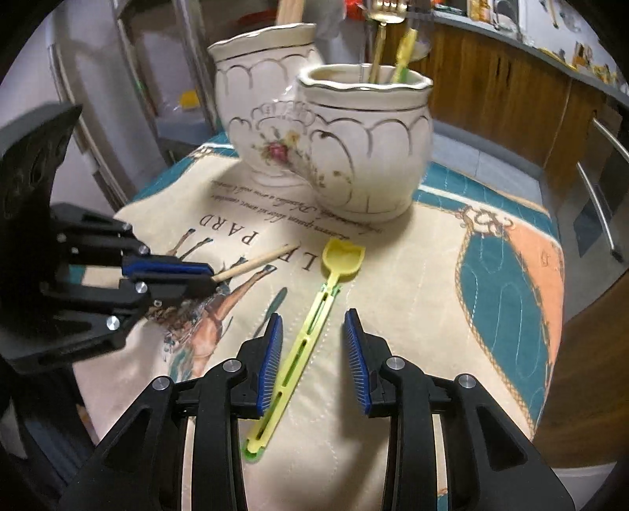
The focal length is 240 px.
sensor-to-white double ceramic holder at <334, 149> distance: 12.1 centimetres
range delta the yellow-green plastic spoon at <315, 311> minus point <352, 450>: 4.0 centimetres
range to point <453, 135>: 118.1 centimetres
